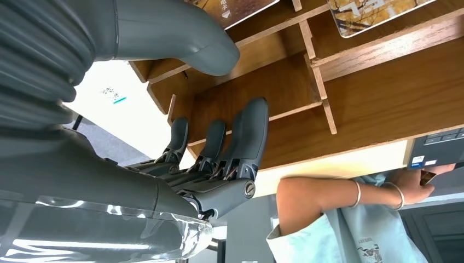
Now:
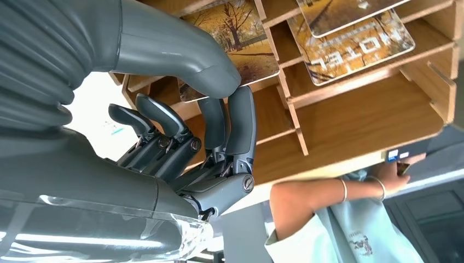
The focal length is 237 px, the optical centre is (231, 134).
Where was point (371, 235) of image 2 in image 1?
[383, 245]
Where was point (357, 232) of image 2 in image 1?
[368, 239]
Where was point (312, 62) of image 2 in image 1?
[341, 8]
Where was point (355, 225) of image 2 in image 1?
[367, 231]
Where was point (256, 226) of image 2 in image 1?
[262, 220]
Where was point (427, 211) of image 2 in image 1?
[446, 228]
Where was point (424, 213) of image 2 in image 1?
[442, 230]
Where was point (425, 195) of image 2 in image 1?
[446, 212]
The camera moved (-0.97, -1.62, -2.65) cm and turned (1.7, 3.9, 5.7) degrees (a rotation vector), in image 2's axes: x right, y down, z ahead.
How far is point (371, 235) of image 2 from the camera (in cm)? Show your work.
Match in image 1: (383, 245)
Lens distortion: small
Corrected for the turn = (383, 245) rotated by (-1.7, -3.9, -5.7) degrees = (373, 234)
Disparity in x = 373 - 371 = 2 px, too small to triangulate
Estimated depth ≈ 51.3 cm
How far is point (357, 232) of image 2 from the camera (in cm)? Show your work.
Match in image 1: (368, 239)
Lens distortion: small
Corrected for the turn = (368, 239) rotated by (-1.7, -3.9, -5.7) degrees = (359, 230)
Disparity in x = 359 - 357 = 2 px, too small to triangulate
Estimated depth ≈ 51.7 cm
